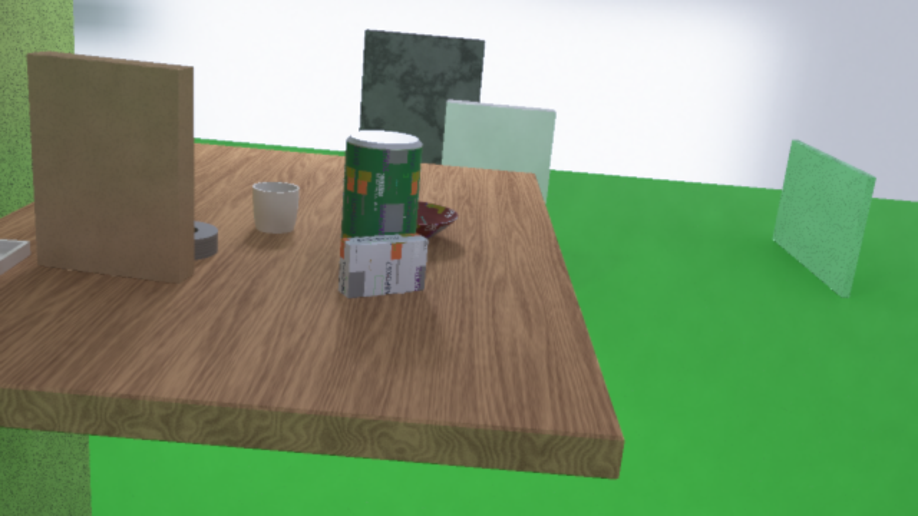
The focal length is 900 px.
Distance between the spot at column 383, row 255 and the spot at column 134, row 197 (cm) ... 20.3
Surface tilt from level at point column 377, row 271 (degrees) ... 90
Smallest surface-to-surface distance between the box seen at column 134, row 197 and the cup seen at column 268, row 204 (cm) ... 14.2
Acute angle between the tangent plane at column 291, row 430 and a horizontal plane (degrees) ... 90
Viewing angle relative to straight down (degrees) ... 73
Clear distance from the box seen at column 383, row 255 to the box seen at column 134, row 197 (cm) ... 12.4
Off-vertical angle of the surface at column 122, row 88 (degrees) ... 0
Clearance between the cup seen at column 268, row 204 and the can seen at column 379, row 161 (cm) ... 10.3
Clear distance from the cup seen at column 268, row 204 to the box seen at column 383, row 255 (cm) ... 17.1
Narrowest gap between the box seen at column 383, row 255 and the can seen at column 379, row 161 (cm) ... 0.7
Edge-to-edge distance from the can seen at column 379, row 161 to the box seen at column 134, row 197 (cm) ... 12.4
